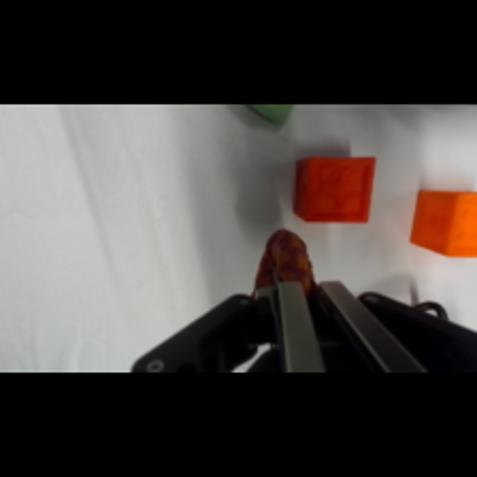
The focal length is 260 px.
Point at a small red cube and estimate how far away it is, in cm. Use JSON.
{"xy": [326, 190], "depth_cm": 22.1}
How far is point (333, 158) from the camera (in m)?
0.214
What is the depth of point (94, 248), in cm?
28.8
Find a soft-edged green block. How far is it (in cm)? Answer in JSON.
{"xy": [271, 116], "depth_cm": 23.7}
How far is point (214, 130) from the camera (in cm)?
25.7
